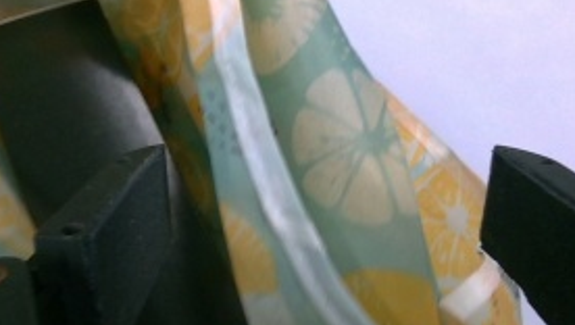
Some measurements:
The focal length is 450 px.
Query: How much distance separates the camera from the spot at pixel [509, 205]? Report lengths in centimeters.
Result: 9.1 cm
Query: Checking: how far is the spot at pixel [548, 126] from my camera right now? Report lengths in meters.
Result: 0.278 m
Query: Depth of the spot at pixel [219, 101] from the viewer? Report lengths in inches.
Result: 3.7 in
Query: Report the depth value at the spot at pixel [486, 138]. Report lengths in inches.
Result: 10.3 in
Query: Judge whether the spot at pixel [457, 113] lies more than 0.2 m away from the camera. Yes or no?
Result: yes
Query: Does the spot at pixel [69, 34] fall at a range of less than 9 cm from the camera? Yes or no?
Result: no
